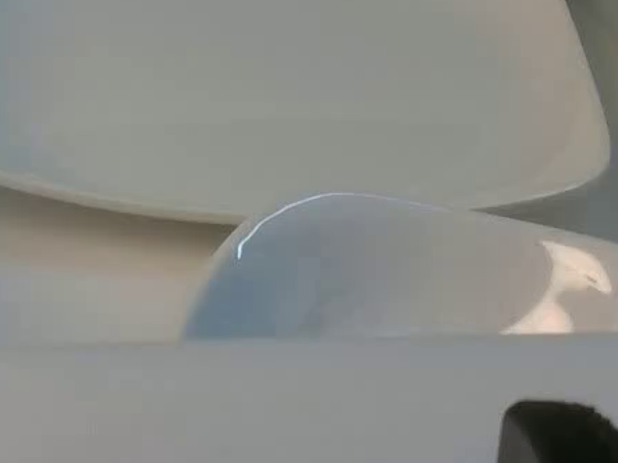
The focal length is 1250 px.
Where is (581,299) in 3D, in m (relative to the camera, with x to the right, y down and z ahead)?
(0.069, 0.017, 0.341)

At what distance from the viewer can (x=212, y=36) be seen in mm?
490

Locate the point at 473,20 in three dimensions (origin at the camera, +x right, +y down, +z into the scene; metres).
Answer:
(0.065, -0.084, 0.510)

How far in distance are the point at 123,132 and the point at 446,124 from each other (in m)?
0.113

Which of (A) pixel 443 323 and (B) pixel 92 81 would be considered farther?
(B) pixel 92 81

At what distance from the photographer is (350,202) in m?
0.360

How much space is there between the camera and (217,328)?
324 mm

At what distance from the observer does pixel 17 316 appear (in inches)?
14.08

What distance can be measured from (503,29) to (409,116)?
75mm

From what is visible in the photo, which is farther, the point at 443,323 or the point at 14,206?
the point at 14,206

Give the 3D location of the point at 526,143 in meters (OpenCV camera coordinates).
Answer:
(0.073, -0.030, 0.440)

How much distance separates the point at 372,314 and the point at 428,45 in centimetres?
17.6

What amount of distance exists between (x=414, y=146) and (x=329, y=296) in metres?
0.106

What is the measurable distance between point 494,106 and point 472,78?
0.020 meters

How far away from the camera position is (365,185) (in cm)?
41.7

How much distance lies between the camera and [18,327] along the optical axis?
35.4 cm

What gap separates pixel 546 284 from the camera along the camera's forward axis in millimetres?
348

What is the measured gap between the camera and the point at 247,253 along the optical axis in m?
0.342

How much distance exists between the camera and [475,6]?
0.520 meters
